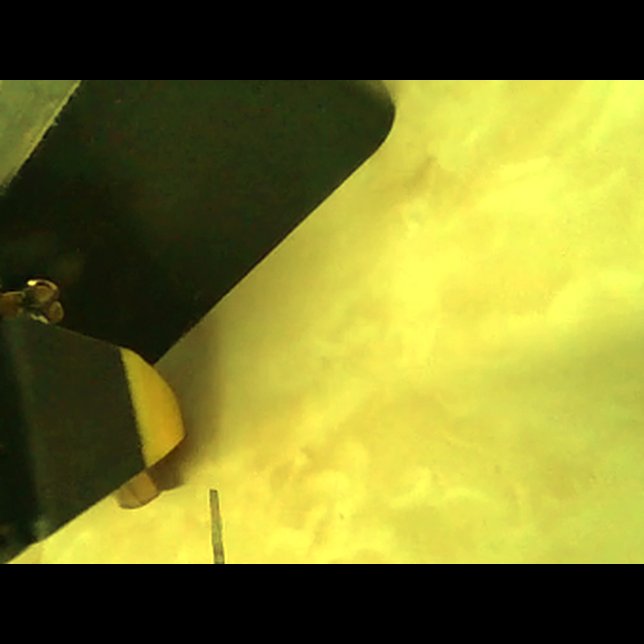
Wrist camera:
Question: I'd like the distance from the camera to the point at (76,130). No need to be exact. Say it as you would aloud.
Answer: Nineteen centimetres

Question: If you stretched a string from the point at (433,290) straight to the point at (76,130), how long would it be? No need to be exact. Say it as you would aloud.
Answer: Ten centimetres

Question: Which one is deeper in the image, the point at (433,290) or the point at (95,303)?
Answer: The point at (95,303)

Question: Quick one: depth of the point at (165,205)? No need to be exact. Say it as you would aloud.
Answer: Twenty-two centimetres

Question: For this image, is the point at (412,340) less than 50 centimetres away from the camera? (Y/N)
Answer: Y

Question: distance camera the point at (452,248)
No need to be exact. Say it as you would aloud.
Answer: Twenty centimetres

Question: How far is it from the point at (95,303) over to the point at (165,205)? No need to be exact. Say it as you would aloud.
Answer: Five centimetres

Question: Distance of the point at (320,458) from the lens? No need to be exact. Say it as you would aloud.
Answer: Twenty centimetres

